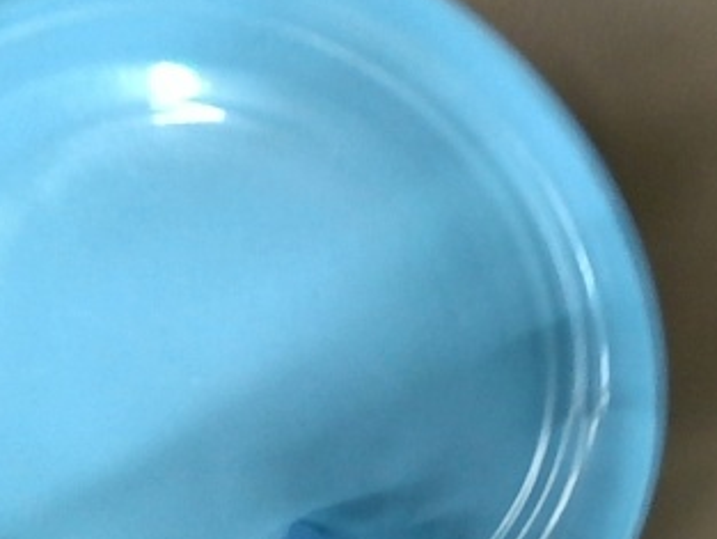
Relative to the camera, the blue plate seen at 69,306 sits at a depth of 19.3 cm.
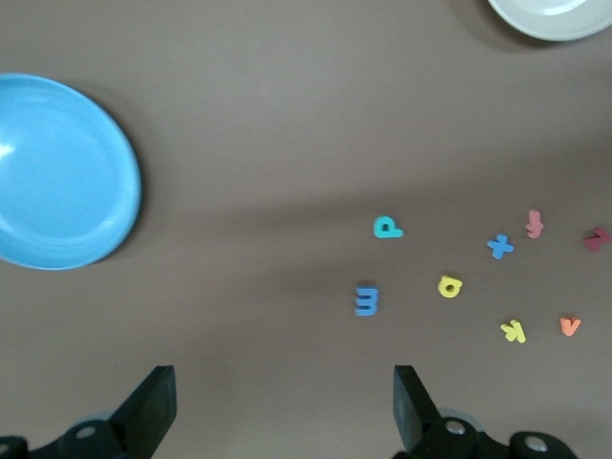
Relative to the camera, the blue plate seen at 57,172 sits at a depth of 39.4 cm.
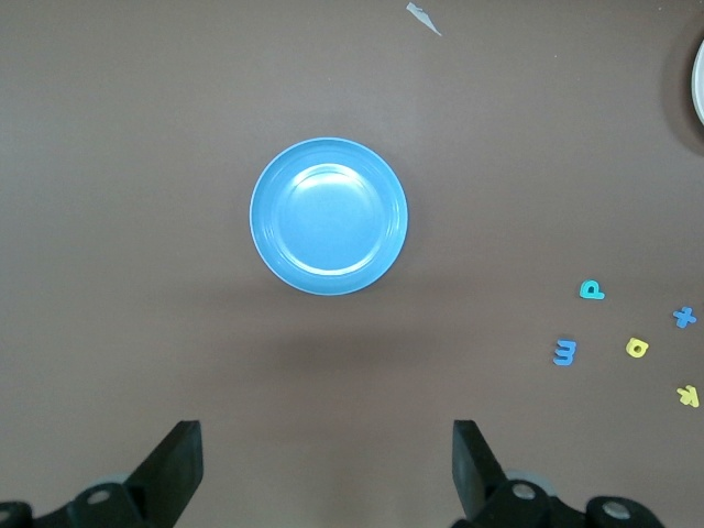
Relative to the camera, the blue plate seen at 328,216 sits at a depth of 55.2 cm.
